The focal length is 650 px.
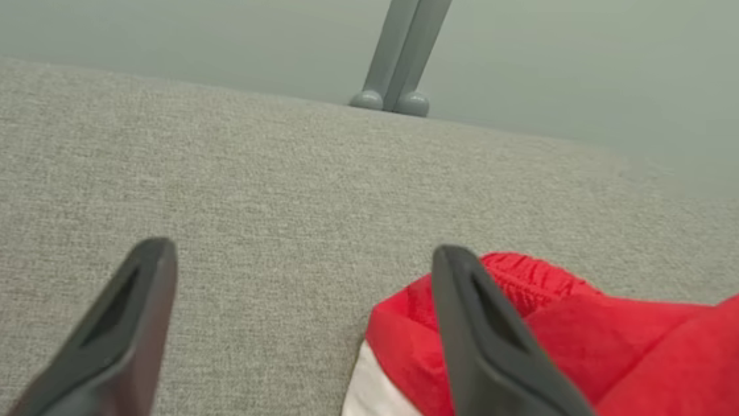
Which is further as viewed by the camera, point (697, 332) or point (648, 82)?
point (648, 82)

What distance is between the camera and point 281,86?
0.680m

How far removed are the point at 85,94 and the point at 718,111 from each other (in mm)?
769

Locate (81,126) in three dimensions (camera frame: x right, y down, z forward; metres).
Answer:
(-0.132, -0.038, 0.280)

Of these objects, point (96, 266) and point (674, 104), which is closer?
point (96, 266)

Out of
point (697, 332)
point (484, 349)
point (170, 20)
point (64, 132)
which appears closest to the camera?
point (484, 349)

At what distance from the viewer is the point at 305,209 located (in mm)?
279

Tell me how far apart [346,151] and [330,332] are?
135 millimetres

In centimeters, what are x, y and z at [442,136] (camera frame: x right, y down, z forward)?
(4.3, -4.3, 39.1)

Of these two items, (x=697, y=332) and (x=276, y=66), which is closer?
(x=697, y=332)

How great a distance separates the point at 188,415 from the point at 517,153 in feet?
0.894

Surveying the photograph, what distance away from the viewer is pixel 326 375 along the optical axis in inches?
8.28

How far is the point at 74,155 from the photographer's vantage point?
0.258 meters

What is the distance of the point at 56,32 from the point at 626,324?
545mm

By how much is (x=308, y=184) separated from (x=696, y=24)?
2.025ft

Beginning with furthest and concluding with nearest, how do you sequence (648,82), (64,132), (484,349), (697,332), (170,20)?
(648,82), (170,20), (64,132), (697,332), (484,349)

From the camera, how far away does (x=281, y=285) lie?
0.774 feet

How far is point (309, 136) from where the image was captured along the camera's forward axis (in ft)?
1.116

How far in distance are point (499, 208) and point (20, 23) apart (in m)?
0.452

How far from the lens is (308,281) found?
0.796ft

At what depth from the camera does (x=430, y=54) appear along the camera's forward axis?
0.700 meters

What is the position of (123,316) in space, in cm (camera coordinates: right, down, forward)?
(-3.5, 1.5, 8.7)

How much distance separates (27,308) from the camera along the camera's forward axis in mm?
189
